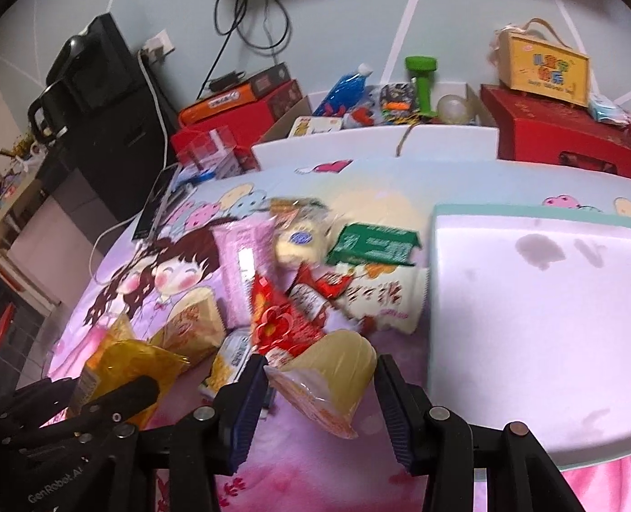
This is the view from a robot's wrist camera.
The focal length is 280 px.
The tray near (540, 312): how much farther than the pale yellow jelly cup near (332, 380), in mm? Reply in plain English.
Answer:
The gap is 73 mm.
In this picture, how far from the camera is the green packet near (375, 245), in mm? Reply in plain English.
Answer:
Somewhere near 243 mm.
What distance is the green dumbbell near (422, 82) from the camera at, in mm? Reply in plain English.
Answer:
503 mm from the camera.
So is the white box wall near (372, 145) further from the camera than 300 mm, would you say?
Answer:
Yes
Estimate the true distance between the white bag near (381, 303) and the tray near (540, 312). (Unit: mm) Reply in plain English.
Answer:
I'd say 138 mm.
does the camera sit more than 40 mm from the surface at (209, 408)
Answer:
Yes
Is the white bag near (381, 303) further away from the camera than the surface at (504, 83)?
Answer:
No
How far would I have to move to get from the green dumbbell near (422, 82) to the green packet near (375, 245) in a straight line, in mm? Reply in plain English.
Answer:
My estimate is 499 mm.
